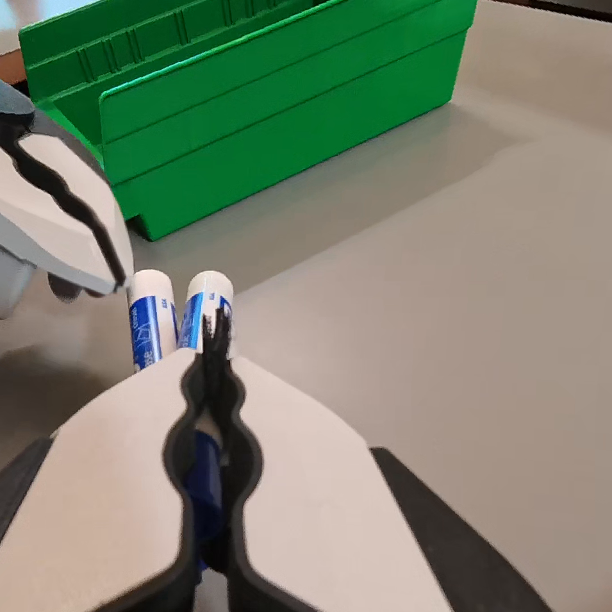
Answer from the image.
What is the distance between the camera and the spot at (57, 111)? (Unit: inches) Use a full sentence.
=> The range from the camera to the spot at (57, 111) is 16.6 inches.
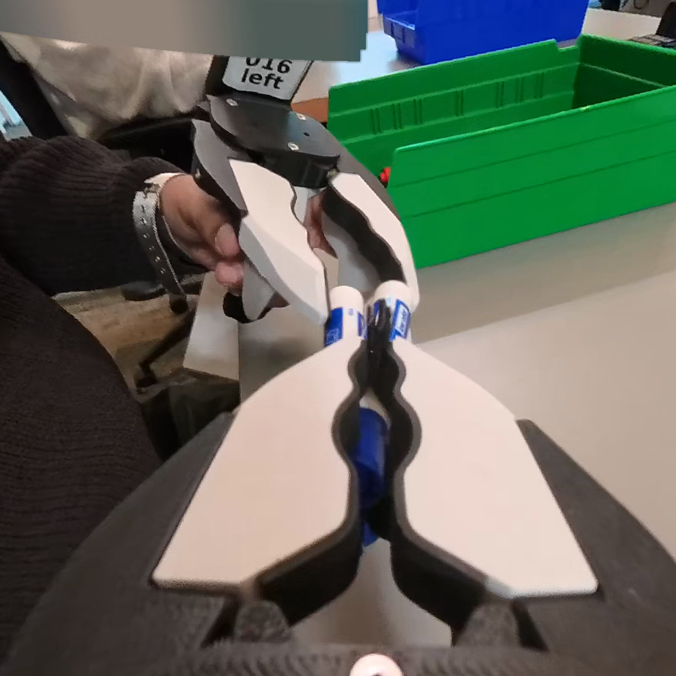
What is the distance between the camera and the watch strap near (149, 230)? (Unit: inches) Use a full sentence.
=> The range from the camera to the watch strap near (149, 230) is 13.1 inches.
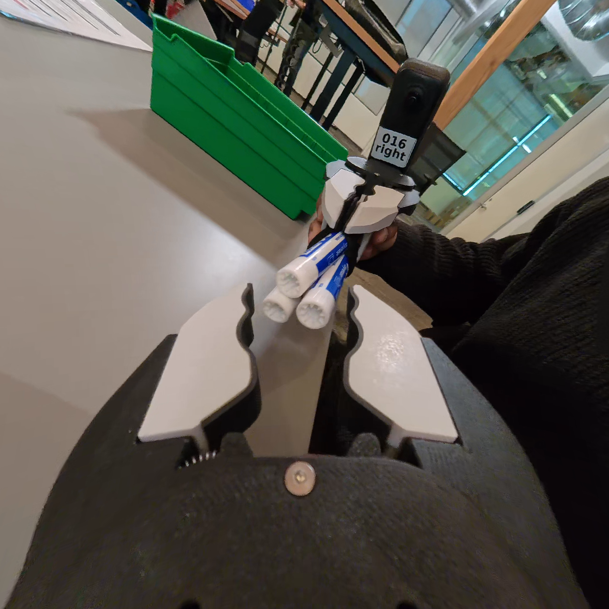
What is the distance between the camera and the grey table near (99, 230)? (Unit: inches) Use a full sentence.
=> The range from the camera to the grey table near (99, 230) is 8.3 inches.
